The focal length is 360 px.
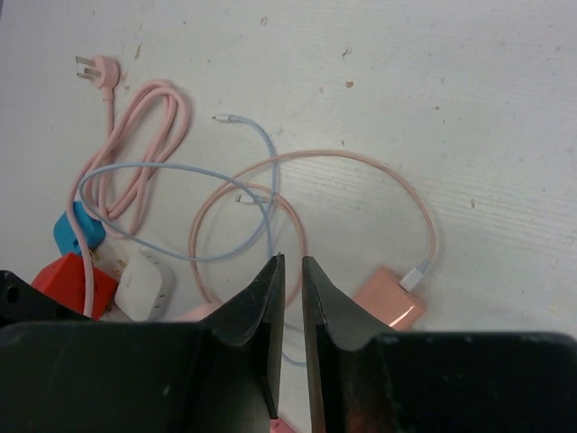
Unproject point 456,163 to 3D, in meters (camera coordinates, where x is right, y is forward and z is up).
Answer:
(0.113, 0.248, 0.041)

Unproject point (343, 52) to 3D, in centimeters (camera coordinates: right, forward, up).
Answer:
(3.9, 28.6, 13.7)

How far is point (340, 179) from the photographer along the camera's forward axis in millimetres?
285

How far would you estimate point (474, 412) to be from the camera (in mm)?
30

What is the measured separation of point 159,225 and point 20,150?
0.929ft

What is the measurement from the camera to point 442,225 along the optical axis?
0.825 feet

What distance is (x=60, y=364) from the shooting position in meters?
0.032

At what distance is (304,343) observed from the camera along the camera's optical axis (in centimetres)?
29.5

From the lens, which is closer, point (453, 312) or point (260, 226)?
point (453, 312)

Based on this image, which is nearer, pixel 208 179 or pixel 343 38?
pixel 343 38

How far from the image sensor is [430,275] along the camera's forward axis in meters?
0.254

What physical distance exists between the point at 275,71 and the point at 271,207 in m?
0.121

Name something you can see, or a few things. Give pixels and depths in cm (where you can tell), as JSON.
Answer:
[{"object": "looped pink cable", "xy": [361, 159]}, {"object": "pronged pink plug", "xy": [101, 69], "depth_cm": 40.2}, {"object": "pale blue cable", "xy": [162, 176]}]

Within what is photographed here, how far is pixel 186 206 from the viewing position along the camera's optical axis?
1.159ft

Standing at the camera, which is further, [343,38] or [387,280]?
[343,38]

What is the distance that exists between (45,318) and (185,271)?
0.567 feet

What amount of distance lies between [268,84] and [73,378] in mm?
316

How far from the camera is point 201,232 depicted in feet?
1.131
